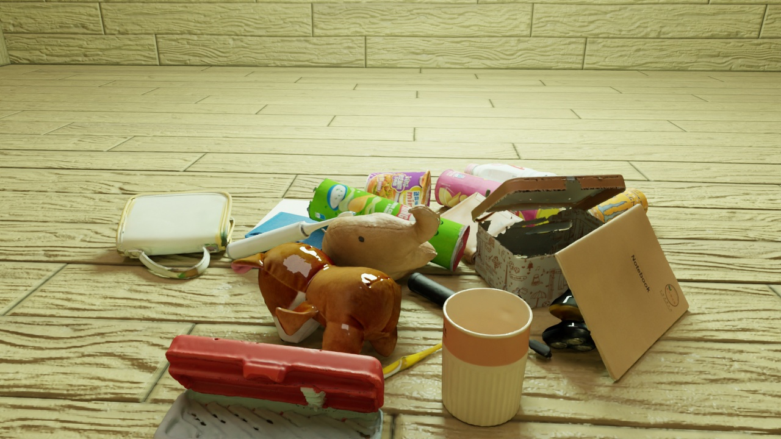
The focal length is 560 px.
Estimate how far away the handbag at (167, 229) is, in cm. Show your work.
Edges: (116, 232), (232, 232)
Real span ≈ 17.7 cm
Apparent span = 232 - 116 = 116 px
Depth = focal length * real span / apparent span = 560 * 17.7 / 116 = 85.4 cm
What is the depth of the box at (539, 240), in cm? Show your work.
Edges: (477, 272), (621, 176)
Real span ≈ 23.6 cm
Apparent span = sqrt((621 - 477)^2 + (272 - 176)^2) = 173 px
Depth = focal length * real span / apparent span = 560 * 23.6 / 173 = 76.4 cm
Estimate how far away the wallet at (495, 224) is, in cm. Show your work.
Edges: (464, 259), (514, 214)
Real span ≈ 10.7 cm
Apparent span = sqrt((514 - 464)^2 + (259 - 214)^2) = 67 px
Depth = focal length * real span / apparent span = 560 * 10.7 / 67 = 89.4 cm
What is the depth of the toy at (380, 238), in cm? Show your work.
Edges: (322, 242), (437, 231)
Real span ≈ 14.3 cm
Apparent span = sqrt((437 - 322)^2 + (242 - 231)^2) = 116 px
Depth = focal length * real span / apparent span = 560 * 14.3 / 116 = 69.0 cm
